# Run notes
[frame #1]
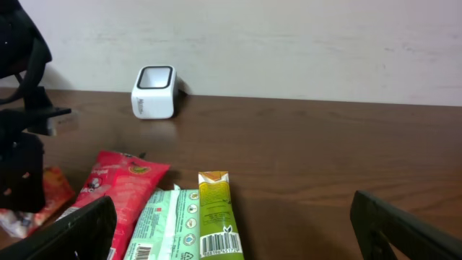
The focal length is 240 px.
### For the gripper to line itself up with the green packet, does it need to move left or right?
left

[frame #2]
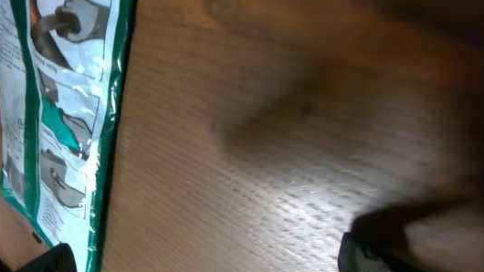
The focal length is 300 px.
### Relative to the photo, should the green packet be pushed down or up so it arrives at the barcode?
down

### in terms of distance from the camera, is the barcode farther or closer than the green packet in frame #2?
farther

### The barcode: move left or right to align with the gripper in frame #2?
right

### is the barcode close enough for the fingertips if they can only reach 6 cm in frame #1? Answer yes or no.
no

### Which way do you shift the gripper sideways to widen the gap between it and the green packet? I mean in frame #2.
right

